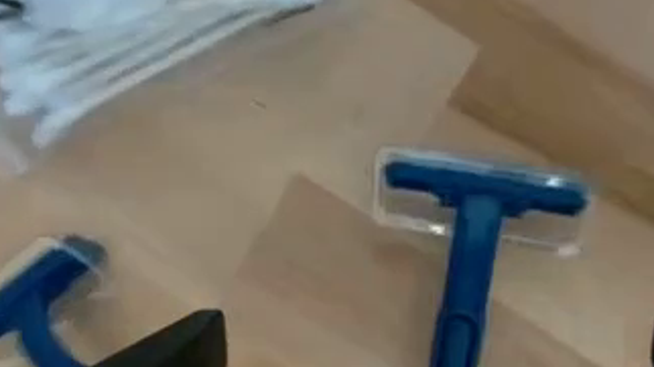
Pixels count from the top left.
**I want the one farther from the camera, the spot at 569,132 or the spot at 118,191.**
the spot at 118,191

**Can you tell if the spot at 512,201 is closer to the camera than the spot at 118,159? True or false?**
true

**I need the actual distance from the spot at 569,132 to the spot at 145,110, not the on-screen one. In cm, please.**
9.2 cm

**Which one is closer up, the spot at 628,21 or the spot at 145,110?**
the spot at 628,21

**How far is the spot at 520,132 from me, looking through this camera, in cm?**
13.4 cm

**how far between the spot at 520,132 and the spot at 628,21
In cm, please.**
2.9 cm

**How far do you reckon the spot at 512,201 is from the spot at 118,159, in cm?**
8.9 cm

